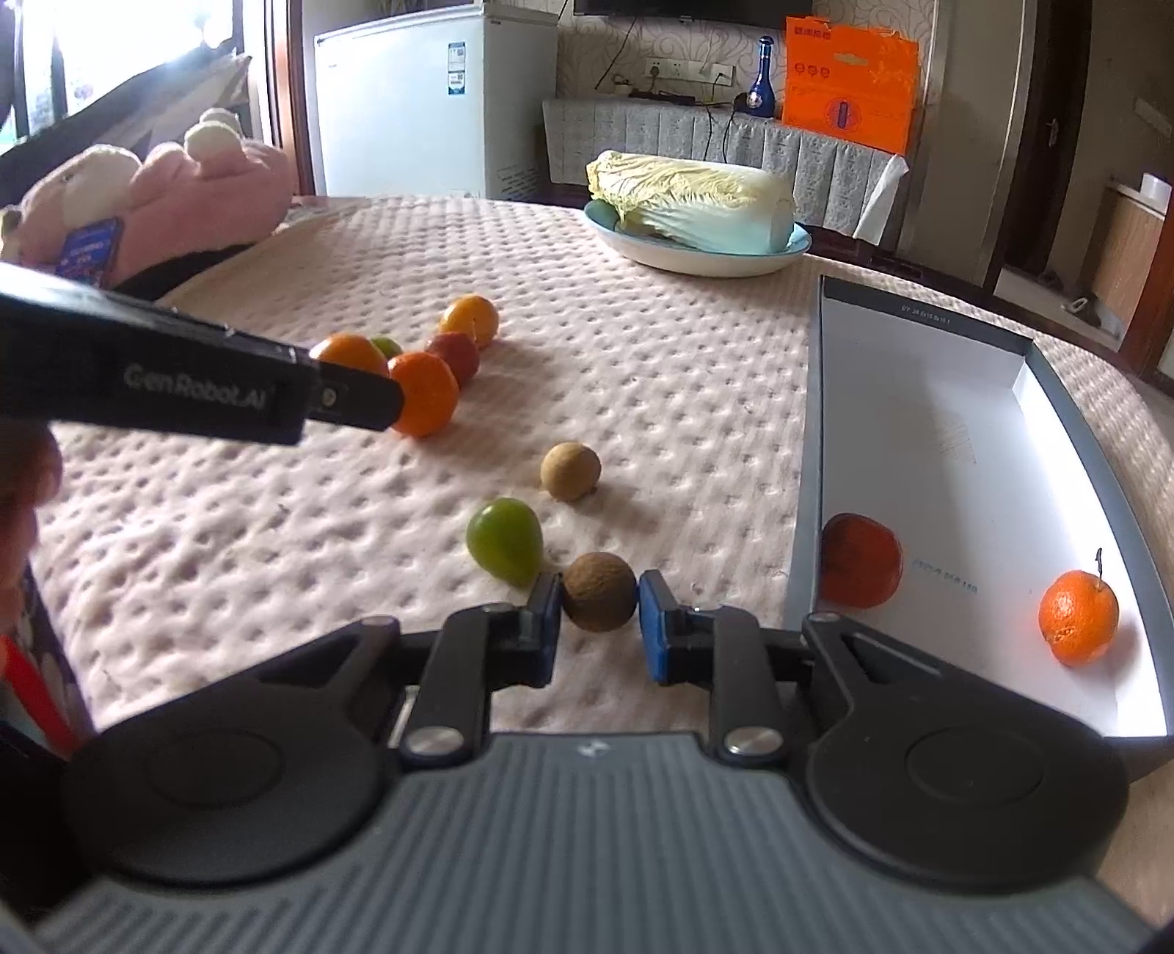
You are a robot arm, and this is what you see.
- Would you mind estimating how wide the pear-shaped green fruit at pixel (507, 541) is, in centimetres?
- Roughly 2.9 cm.
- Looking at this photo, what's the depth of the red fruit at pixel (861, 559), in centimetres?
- I'd estimate 16.4 cm.
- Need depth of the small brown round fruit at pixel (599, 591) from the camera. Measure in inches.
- Roughly 5.3 in.
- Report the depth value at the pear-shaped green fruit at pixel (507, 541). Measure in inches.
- Looks like 7.0 in.
